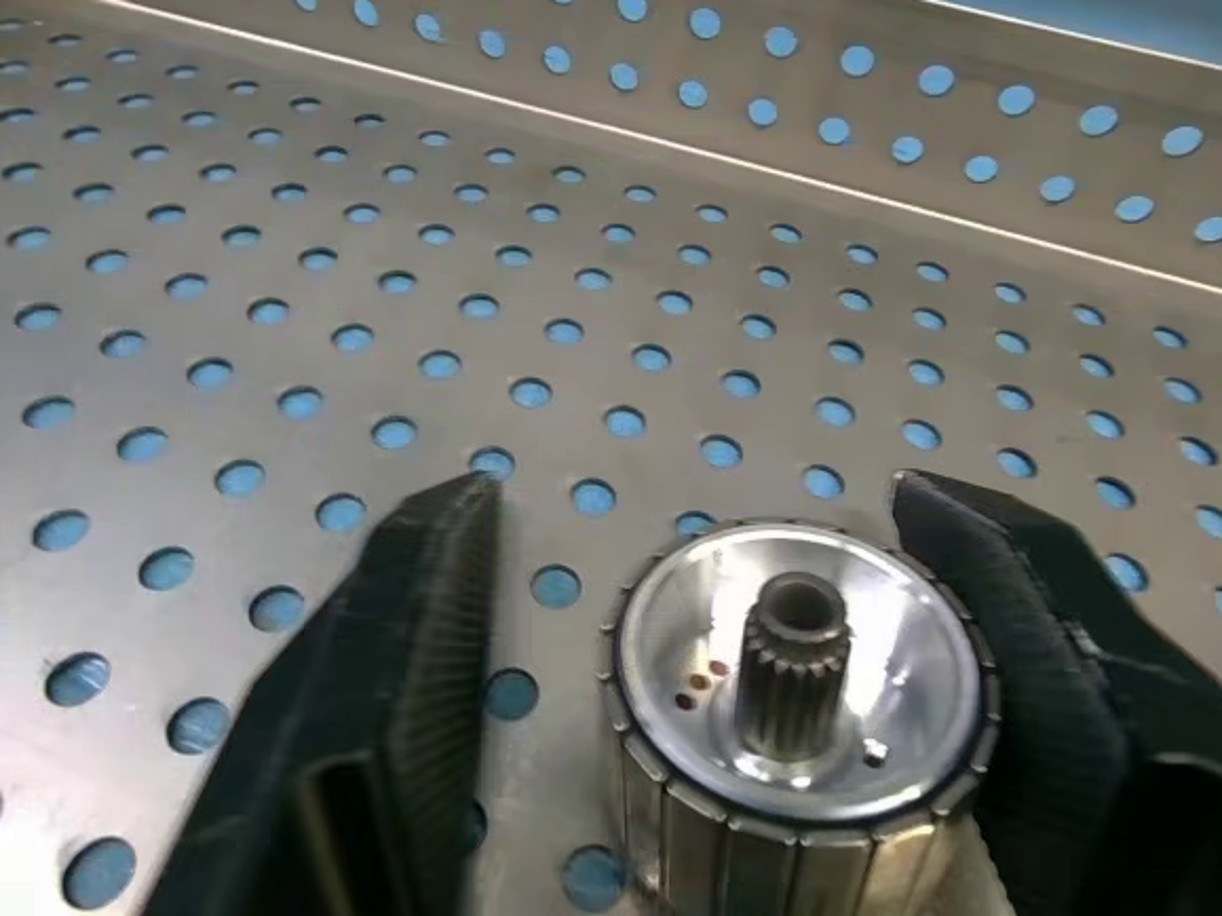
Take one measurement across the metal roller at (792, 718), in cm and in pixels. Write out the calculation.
Physical span ≈ 3.3 cm
Opposite edges: (611, 718), (995, 718)
Apparent span = 995 - 611 = 384 px
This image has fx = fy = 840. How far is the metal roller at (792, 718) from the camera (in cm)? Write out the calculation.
Depth = focal length × physical span / apparent span = 840 × 3.3 / 384 = 7.2 cm
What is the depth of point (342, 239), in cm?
15.2
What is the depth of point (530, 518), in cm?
11.6
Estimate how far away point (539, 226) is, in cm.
16.0
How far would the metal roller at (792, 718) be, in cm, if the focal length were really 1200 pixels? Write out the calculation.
Depth = focal length × physical span / apparent span = 1200 × 3.3 / 384 = 10.3 cm
